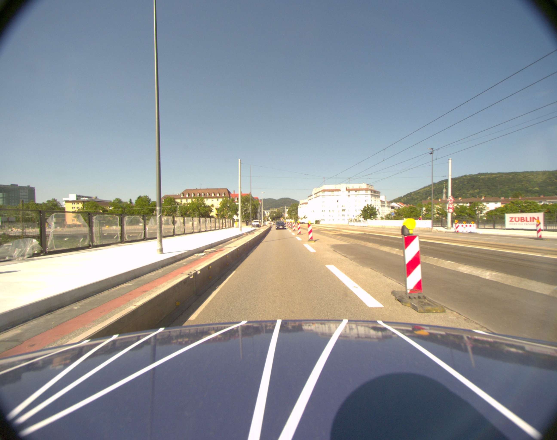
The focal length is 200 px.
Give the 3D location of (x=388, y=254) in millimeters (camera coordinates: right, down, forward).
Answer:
(4740, 1422, 8528)

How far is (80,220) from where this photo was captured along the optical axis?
9564mm

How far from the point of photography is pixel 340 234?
1876cm

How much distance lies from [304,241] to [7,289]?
13.0m

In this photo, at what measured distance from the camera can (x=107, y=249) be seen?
1036 cm

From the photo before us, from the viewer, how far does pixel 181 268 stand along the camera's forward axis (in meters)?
7.56

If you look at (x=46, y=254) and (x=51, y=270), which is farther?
(x=46, y=254)

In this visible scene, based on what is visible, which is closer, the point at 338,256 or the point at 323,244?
the point at 338,256

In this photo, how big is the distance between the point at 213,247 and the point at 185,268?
5351 millimetres

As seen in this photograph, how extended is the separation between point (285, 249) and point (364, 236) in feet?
25.9

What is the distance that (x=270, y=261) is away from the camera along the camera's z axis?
8.02 m

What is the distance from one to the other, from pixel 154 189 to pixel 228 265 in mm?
4914

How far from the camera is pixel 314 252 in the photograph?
32.1ft

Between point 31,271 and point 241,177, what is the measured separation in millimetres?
21725

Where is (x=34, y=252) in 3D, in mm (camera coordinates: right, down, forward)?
(-9753, 1198, 7795)

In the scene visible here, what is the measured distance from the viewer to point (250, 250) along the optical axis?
35.2 feet

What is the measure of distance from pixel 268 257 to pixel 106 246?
950 centimetres

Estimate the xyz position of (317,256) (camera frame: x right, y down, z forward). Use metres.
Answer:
(1.70, 1.54, 8.80)

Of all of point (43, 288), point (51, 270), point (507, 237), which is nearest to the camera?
point (43, 288)

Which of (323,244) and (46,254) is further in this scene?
(323,244)

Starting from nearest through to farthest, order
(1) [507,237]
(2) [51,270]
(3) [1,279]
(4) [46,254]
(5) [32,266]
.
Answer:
(3) [1,279] < (2) [51,270] < (5) [32,266] < (4) [46,254] < (1) [507,237]

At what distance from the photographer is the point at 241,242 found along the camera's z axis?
15.6 meters

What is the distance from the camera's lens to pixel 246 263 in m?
7.74
